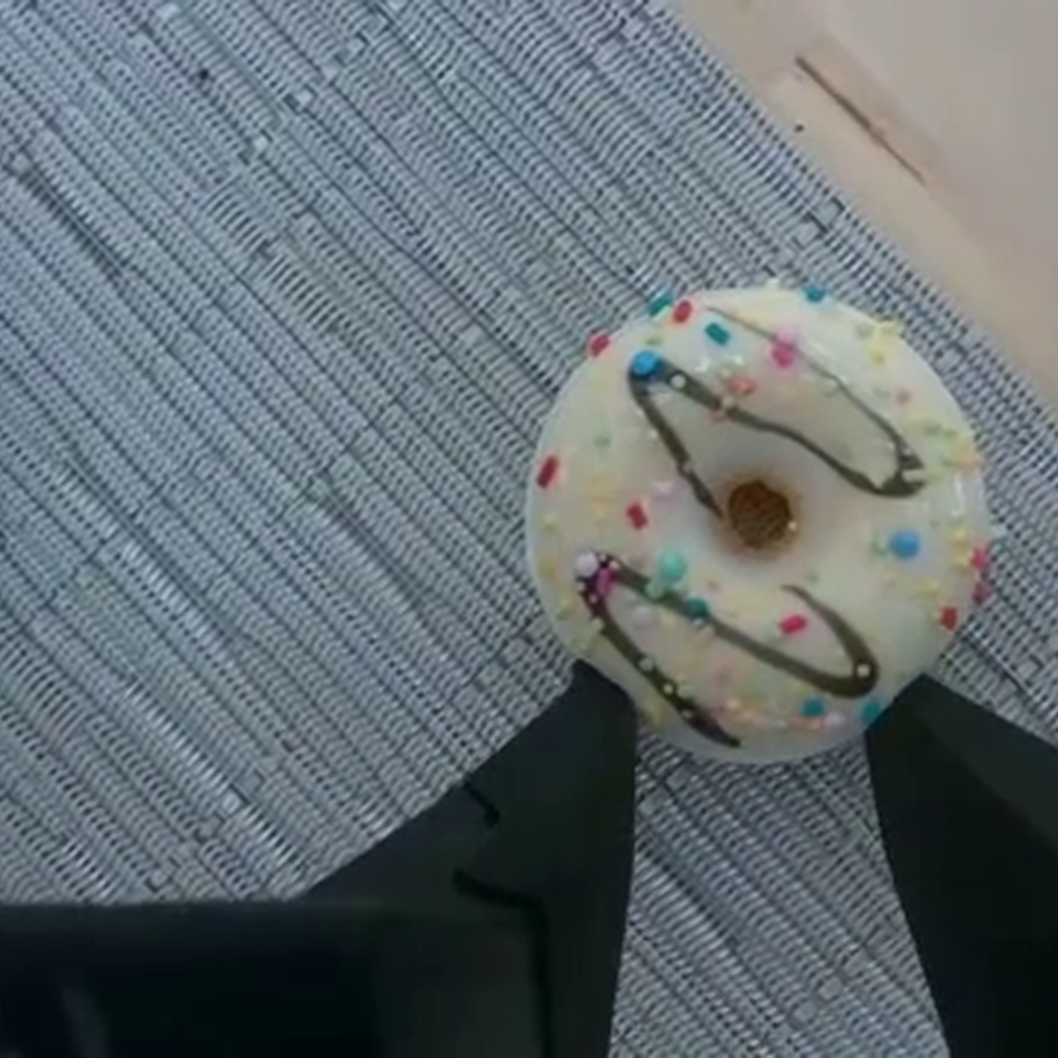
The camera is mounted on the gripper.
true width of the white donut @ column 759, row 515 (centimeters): 4.9
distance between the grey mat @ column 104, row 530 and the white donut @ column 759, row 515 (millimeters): 81
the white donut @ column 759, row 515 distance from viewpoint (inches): 3.9
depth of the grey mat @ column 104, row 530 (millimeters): 117
